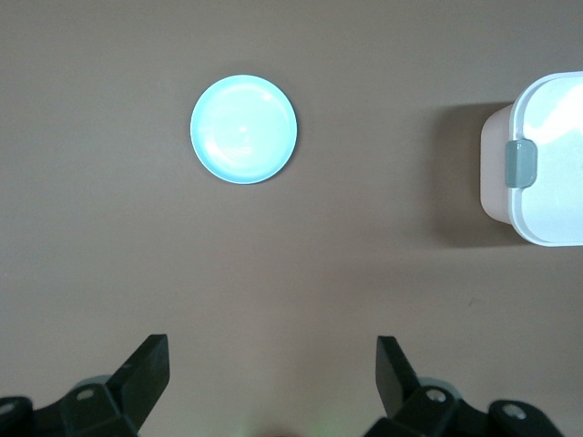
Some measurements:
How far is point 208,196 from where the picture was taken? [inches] Approx. 25.3 inches.
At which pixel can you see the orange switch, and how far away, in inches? The camera can't see the orange switch from here.
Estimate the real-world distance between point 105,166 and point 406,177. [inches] Approx. 21.5 inches.
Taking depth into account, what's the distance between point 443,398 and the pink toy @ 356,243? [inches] I can't spot any pink toy.
